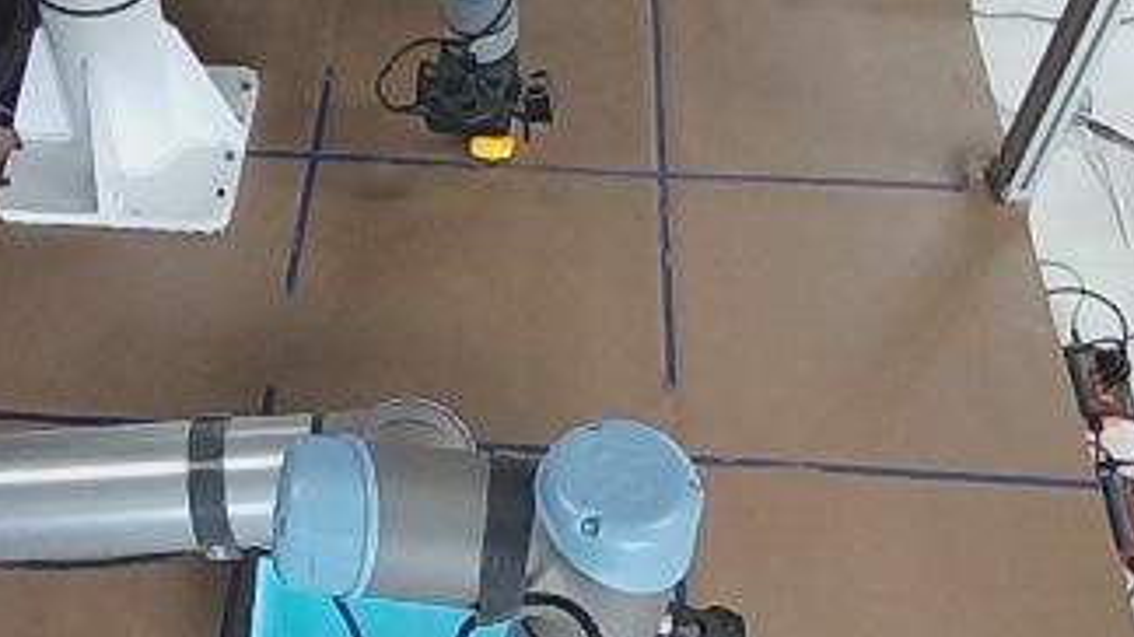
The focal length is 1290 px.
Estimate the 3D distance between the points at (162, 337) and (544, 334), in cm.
39.1
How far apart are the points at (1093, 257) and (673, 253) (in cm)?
54.6
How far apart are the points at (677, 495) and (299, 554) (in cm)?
17.2
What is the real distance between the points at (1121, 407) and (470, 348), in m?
0.699
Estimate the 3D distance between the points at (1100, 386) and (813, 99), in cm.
46.8
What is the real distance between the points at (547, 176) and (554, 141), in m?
0.058
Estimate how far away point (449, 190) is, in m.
1.453
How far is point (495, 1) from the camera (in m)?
1.210
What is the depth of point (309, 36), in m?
1.615
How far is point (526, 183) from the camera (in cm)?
145.7
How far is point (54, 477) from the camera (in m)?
0.715
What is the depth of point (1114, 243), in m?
1.555
